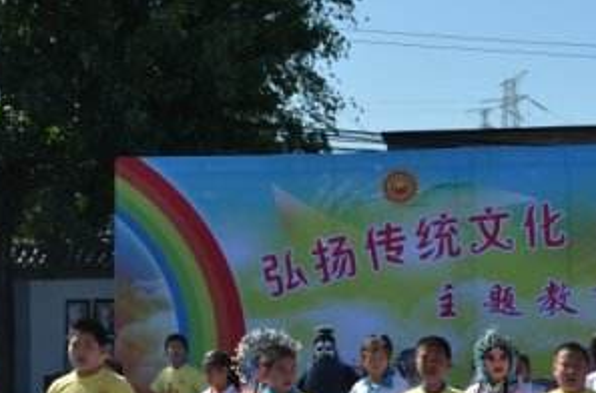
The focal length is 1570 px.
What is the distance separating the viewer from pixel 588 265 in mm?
15921

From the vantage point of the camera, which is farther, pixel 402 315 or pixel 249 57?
pixel 249 57

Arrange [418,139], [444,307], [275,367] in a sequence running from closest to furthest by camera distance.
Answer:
[275,367] → [444,307] → [418,139]

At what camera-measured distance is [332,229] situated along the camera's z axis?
16.3 m

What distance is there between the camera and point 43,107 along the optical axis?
18.8 metres

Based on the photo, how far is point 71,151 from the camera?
746 inches

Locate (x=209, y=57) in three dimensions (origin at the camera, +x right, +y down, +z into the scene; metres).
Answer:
(-1.04, -1.64, 18.58)

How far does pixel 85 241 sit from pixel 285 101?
373cm

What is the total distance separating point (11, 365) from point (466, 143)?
8011 millimetres

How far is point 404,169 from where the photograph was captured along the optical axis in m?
16.2

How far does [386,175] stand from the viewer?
16.2 metres

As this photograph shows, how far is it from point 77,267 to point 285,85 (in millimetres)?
3778

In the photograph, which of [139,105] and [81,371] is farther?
[139,105]

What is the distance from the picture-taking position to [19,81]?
1900 centimetres

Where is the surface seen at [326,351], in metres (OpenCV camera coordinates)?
(0.24, 1.32, 13.28)

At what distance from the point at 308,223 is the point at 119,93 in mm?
3515

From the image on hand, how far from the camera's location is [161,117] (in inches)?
761

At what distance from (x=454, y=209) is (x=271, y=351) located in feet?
24.3

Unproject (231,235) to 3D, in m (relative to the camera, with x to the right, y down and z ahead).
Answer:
(-0.69, 0.41, 16.39)

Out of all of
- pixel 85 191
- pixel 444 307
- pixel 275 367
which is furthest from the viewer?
pixel 85 191

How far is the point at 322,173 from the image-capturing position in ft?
53.4

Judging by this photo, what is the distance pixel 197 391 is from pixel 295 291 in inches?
104

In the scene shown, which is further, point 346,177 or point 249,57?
point 249,57
